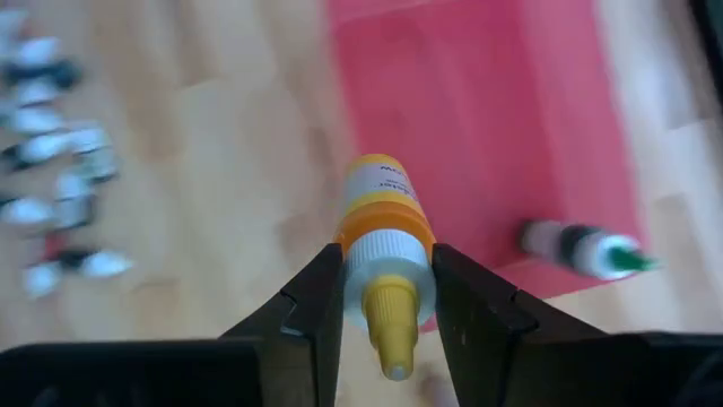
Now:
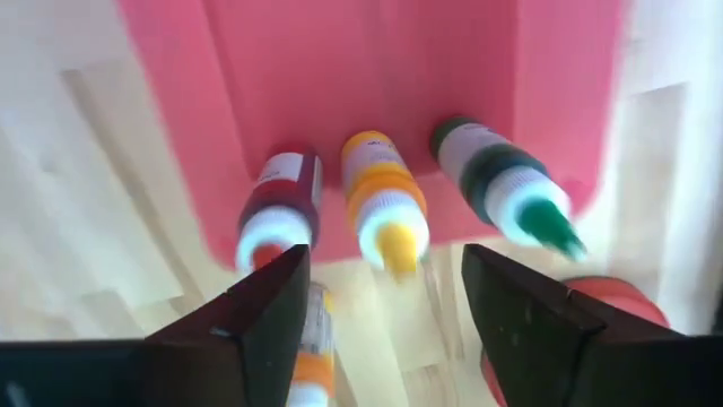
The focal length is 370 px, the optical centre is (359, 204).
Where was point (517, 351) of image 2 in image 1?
on the gripper
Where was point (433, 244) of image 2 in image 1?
hidden
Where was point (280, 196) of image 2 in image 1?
hidden
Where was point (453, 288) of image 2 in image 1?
hidden
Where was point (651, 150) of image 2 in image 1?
[680, 240]
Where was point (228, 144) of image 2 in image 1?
hidden
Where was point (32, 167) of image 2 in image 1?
[239, 293]
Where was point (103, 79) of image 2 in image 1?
[299, 227]
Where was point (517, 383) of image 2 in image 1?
on the gripper
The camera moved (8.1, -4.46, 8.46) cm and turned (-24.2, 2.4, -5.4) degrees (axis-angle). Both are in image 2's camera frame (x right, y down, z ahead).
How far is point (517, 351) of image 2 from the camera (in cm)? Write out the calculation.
Match in image 1: it moves with the camera, so can't triangulate
Estimated depth ≈ 8.3 cm
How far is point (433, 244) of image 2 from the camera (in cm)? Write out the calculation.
Match in image 1: hidden, so can't triangulate
Estimated depth ≈ 25.8 cm
